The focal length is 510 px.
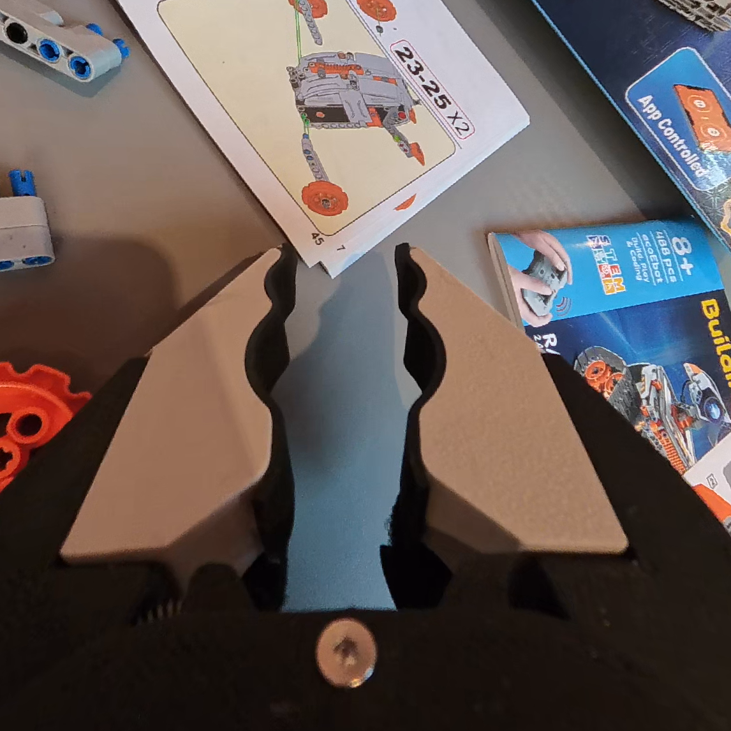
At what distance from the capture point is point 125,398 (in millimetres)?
86

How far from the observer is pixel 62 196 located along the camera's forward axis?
0.421ft

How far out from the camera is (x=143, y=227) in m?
0.136

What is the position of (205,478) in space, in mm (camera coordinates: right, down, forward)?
(-23, 15, 74)

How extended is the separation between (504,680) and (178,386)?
0.204 ft

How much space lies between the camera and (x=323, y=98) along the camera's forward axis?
0.166m

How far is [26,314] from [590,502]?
126mm

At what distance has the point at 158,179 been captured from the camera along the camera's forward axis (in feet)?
0.458

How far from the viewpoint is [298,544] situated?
142mm

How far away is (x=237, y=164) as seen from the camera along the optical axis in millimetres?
149

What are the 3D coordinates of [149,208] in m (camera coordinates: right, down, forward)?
(-0.061, -0.045, 0.137)

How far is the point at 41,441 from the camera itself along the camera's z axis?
11.0cm

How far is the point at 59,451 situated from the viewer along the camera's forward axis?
77 mm

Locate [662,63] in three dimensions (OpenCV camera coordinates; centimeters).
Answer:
(11.4, -11.7, 18.5)
